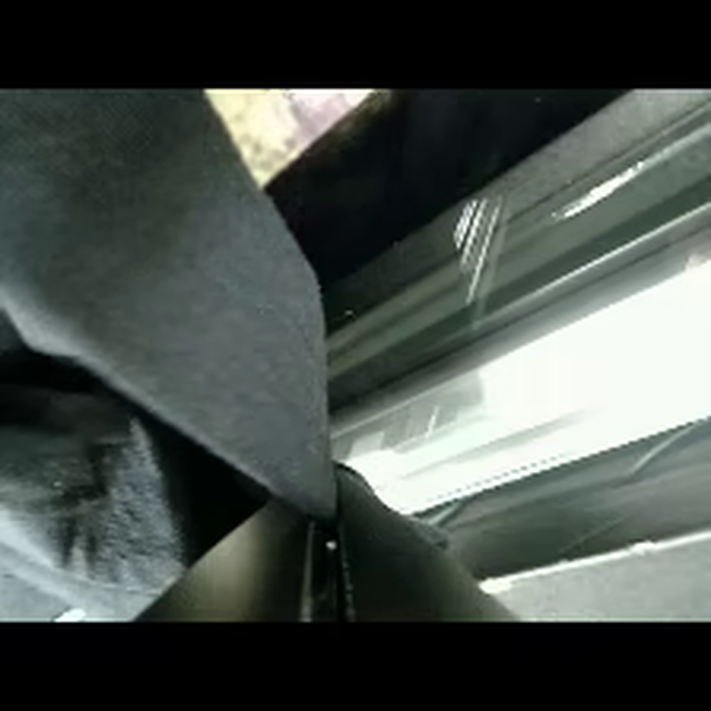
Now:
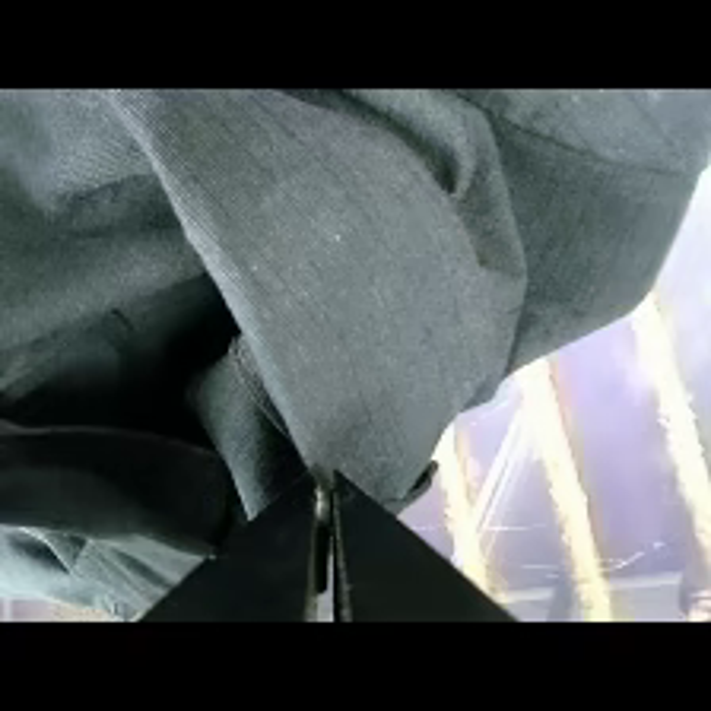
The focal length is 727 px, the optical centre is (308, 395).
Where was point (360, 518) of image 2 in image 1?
on the gripper
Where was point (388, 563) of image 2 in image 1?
on the gripper
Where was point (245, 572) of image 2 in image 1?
on the gripper
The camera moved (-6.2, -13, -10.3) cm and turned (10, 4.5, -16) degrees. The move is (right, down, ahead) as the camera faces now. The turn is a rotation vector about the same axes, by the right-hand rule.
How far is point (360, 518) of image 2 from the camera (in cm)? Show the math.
In image 1: it moves with the camera, so can't triangulate
Depth ≈ 16.3 cm
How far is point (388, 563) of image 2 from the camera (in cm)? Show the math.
In image 1: it moves with the camera, so can't triangulate
Depth ≈ 14.2 cm
